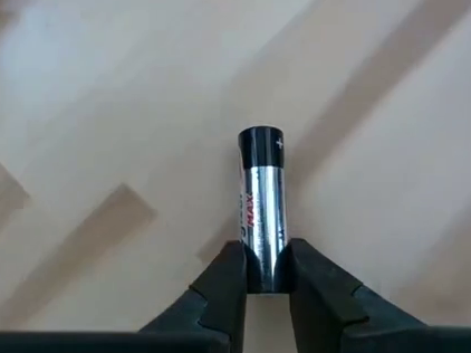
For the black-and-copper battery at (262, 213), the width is 1.3 centimetres.
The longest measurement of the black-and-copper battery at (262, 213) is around 4.8 centimetres.
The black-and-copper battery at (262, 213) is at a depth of 10.4 centimetres.
